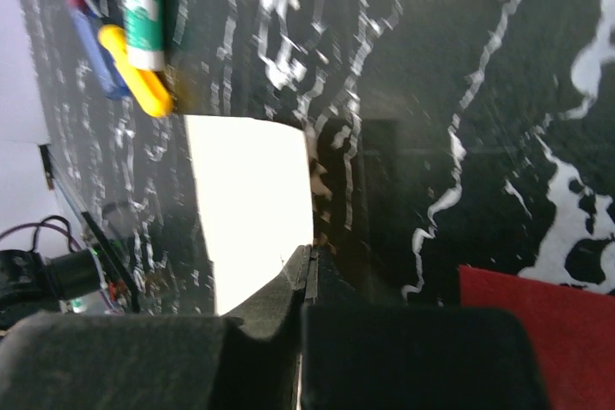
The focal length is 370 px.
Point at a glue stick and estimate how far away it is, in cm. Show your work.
Pixel: (142, 19)
Endpoints: (126, 36), (161, 34)
Size in pixels = sqrt((161 - 126)**2 + (36 - 34)**2) = 35 px
True size ~ 2.1 cm
Depth = focal length * true size / size in pixels = 370 * 2.1 / 35 = 22.2 cm
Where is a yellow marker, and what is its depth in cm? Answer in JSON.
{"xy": [152, 96], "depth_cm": 23.9}
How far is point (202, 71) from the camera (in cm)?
21.0
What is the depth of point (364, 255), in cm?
15.5
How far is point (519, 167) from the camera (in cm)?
10.3
